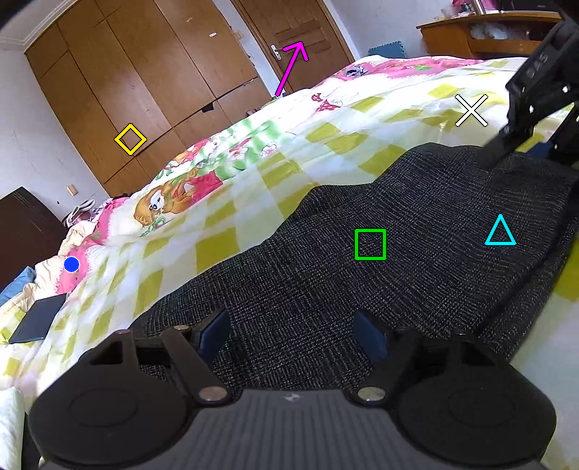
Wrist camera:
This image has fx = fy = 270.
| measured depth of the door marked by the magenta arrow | 2.173 meters. |
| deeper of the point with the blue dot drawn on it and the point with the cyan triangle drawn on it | The point with the blue dot drawn on it. |
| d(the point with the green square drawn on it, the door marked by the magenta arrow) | 2.901 meters. |
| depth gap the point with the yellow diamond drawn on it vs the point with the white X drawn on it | 1.554 meters. |
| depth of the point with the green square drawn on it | 0.183 meters. |
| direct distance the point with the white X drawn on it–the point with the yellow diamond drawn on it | 2.321 meters. |
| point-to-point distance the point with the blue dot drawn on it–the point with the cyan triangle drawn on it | 1.046 meters. |
